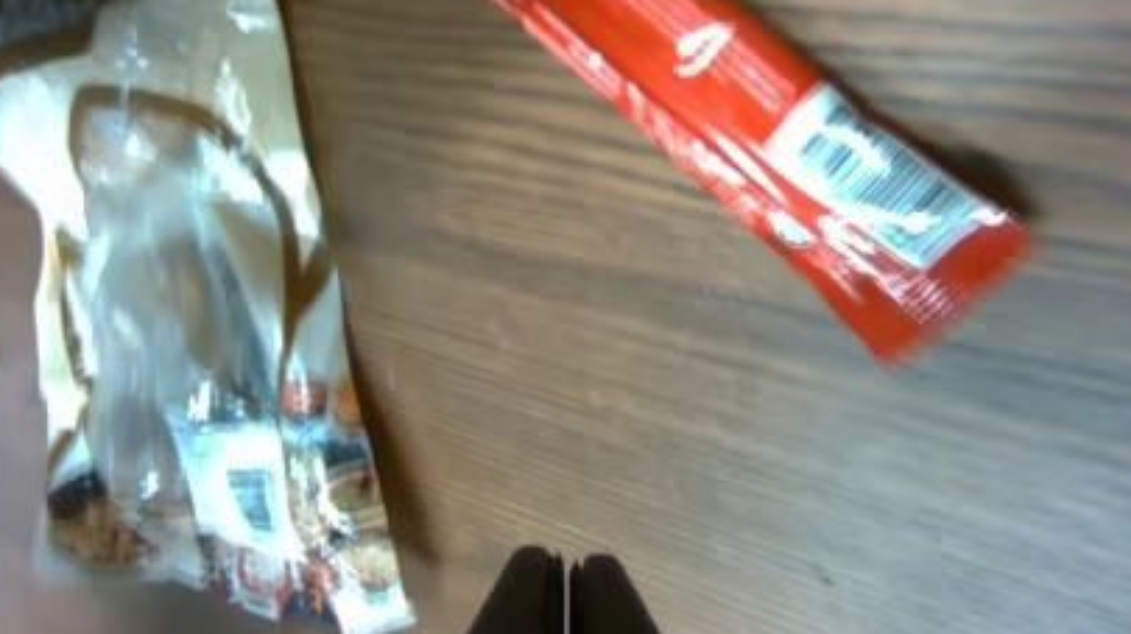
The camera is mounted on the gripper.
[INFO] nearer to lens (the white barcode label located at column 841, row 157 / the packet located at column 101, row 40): The white barcode label
